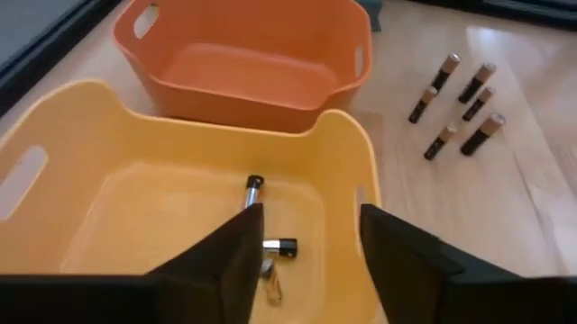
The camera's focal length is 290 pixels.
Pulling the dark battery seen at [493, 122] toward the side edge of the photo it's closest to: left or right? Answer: right
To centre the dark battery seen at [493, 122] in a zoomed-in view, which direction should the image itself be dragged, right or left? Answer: left
